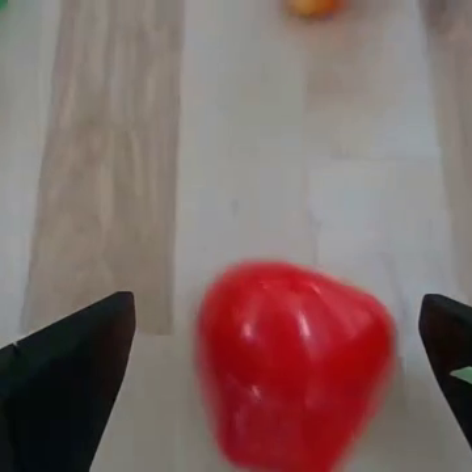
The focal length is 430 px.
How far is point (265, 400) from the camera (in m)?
0.108
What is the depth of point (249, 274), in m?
0.124
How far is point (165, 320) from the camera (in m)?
0.130
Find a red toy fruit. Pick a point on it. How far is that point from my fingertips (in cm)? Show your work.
Where the fingertips would meet: at (280, 310), depth ≈ 10.9 cm
Red toy fruit: at (294, 361), depth ≈ 10.8 cm
Ahead = object depth - fingertip depth = 10.8 - 10.9 = -0.1 cm
Right of the fingertips ≈ 0.3 cm
Down from the fingertips ≈ 1.3 cm
Total distance = sqrt(ahead^2 + right^2 + down^2) = sqrt((-0.1)^2 + 0.3^2 + 1.3^2) = 1.3 cm
